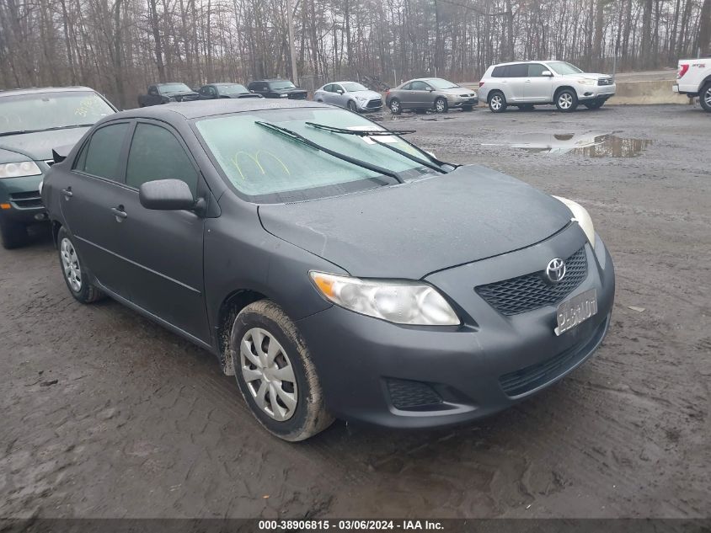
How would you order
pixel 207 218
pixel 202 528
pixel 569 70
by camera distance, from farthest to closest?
pixel 569 70 → pixel 207 218 → pixel 202 528

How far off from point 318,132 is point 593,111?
1864 centimetres

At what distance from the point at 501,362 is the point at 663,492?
87cm

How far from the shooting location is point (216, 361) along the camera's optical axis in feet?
13.4

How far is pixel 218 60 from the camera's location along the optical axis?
148 ft

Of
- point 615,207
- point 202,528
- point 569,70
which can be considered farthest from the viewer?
point 569,70

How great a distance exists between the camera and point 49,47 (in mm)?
33425

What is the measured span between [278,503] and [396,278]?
1.12 metres

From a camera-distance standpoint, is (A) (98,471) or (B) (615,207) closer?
(A) (98,471)

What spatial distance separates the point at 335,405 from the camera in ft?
9.13

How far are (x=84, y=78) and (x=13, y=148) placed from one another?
108ft

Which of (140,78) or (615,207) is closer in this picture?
(615,207)

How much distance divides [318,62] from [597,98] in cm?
3154

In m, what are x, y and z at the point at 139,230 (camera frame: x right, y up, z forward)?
(-1.38, 0.23, 3.91)

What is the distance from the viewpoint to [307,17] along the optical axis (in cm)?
4562

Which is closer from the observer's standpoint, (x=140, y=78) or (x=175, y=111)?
(x=175, y=111)

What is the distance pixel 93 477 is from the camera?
2954 mm

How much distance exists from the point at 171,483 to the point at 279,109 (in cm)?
255

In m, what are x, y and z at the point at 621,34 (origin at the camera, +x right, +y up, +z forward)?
(16.27, 14.23, 37.51)

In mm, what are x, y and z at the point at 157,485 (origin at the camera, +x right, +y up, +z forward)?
(-924, -1025, 2865)

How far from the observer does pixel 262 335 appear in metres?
3.04

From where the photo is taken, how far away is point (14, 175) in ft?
22.5

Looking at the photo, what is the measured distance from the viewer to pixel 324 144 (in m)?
3.98
